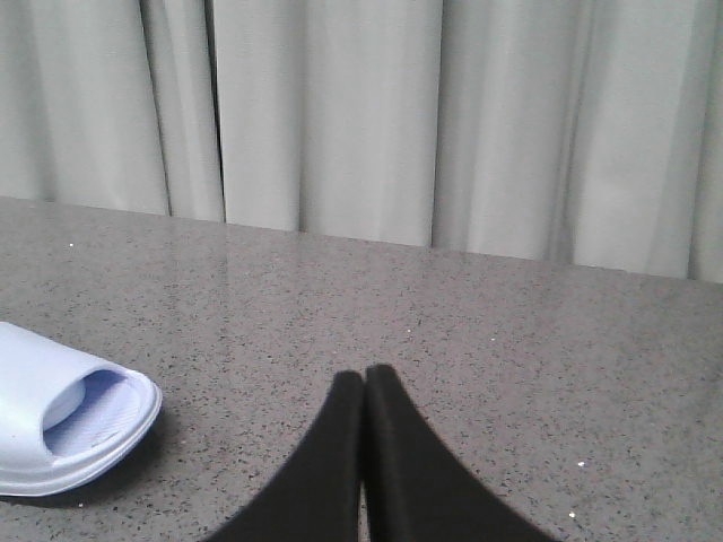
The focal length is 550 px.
The distance between the camera and the spot at (216, 418) comes out to 37.8 cm.
The distance between the camera and the spot at (585, 215) comes out to 63.4 cm.
The distance between the camera and the spot at (458, 113) comes out to 62.6 cm.
The distance between the camera and the spot at (679, 306) comes out to 57.8 cm.
The distance between the camera and the spot at (334, 273) comes out to 60.2 cm.
